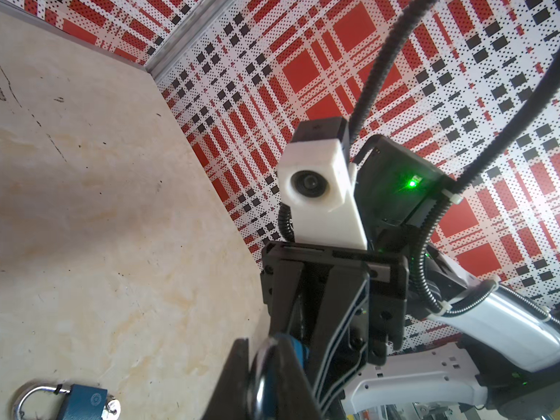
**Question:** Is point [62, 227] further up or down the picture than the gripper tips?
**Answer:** In the picture, point [62, 227] appears further up.

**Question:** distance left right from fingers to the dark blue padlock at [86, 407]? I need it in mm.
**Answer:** 169 mm to the left to line up with the dark blue padlock.

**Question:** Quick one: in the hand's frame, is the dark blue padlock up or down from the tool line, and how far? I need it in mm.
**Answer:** 175 mm down in the wrist view.

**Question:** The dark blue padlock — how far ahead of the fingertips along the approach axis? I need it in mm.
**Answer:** 74 mm in the pointing direction.

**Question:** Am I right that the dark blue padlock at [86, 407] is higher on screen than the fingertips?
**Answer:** No.

